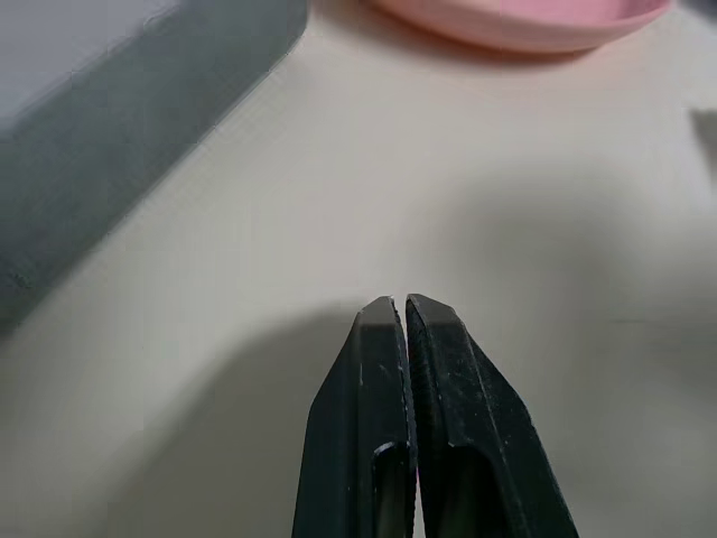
Depth estimate for the spot at (561, 90), please.
Answer:
approx. 17.6 cm
Estimate how far from the lens the spot at (241, 341) is.
Answer:
approx. 10.5 cm
How far off is the spot at (184, 322) from whoever took this picture?
Answer:
approx. 10.5 cm
